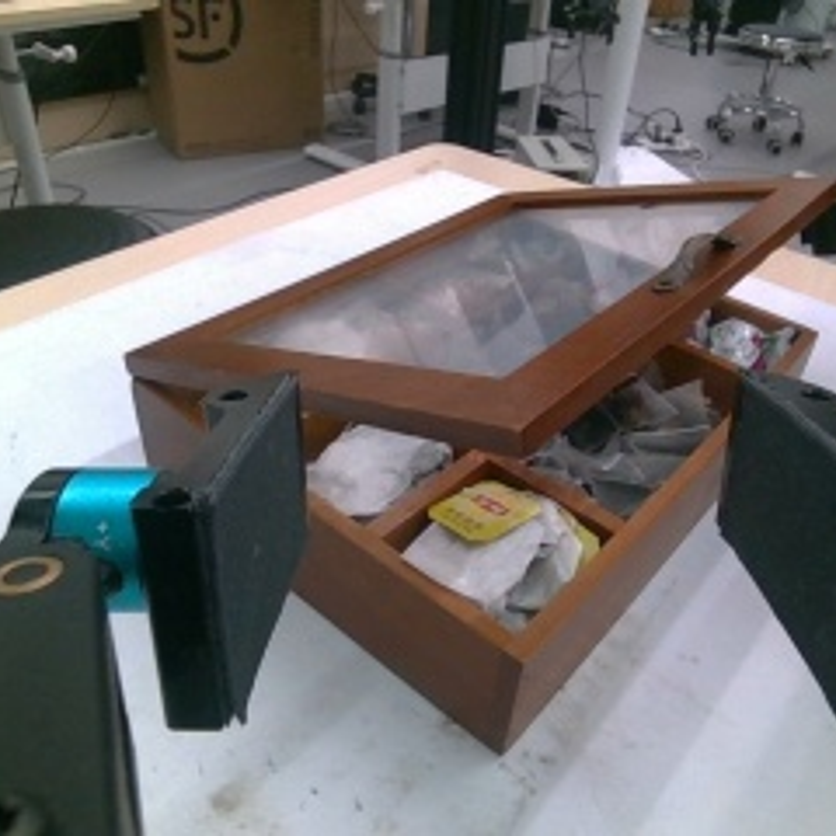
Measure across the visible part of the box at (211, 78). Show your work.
True size ≈ 55.1 cm
Endpoints: (148, 78), (318, 78)
Size in pixels = 318 - 148 = 170 px
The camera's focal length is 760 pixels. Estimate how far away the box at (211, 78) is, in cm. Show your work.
Depth = focal length × true size / size in pixels = 760 × 55.1 / 170 = 246.3 cm
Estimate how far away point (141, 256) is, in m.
0.516
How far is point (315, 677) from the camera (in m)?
0.257
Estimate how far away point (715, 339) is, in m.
0.366
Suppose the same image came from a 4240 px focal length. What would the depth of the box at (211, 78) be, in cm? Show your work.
Depth = focal length × true size / size in pixels = 4240 × 55.1 / 170 = 1374.3 cm
